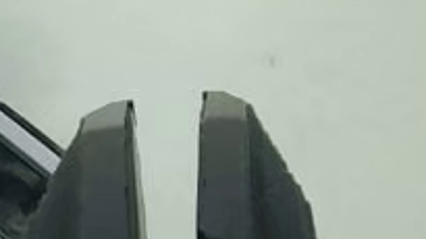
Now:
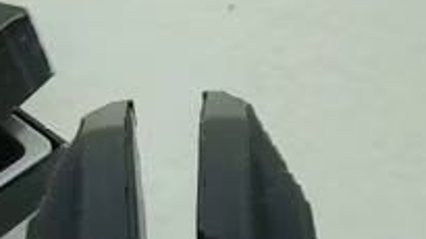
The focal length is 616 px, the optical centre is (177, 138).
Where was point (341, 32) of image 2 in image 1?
[376, 88]
